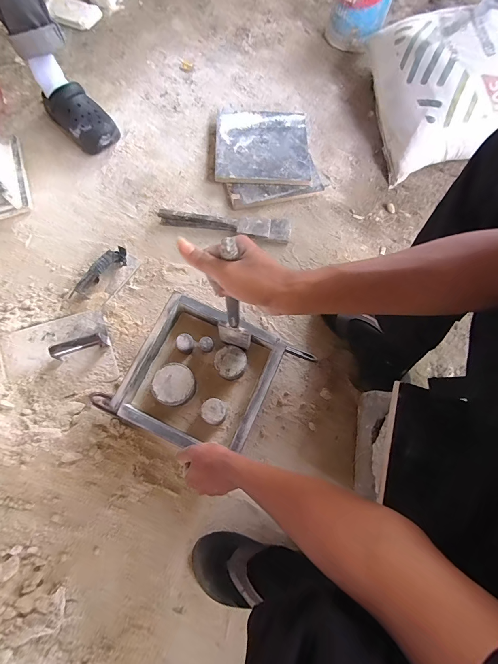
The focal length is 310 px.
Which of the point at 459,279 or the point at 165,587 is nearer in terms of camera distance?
the point at 459,279

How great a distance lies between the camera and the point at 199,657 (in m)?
0.53

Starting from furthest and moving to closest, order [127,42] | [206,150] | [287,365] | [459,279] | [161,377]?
[127,42] > [206,150] > [287,365] > [161,377] > [459,279]

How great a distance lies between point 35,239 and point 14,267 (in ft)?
0.27

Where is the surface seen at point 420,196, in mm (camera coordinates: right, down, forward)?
(456, -361, 837)

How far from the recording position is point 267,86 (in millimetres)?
943

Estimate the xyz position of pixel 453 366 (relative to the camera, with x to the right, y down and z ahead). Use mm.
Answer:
(445, 75, 685)

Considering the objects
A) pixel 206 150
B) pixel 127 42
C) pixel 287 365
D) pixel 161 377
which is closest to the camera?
pixel 161 377

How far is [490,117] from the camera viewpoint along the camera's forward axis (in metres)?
0.72

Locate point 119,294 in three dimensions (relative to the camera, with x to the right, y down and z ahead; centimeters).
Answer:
(-29.7, -8.5, 72.2)

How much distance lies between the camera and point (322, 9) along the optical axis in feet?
3.45

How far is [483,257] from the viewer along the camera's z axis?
30.1 centimetres

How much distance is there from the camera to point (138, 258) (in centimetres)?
75.8

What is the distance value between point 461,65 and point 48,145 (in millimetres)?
1019

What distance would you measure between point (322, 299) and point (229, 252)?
10.7cm

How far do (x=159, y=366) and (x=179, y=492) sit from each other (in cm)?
24.9

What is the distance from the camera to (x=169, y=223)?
78.2 centimetres

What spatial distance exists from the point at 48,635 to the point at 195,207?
881 millimetres

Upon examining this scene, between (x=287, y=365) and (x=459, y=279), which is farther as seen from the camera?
(x=287, y=365)

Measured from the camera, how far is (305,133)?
86.3cm

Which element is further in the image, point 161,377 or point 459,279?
point 161,377

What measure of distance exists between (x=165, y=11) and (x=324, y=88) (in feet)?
1.92

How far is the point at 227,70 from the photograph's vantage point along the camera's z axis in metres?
0.95
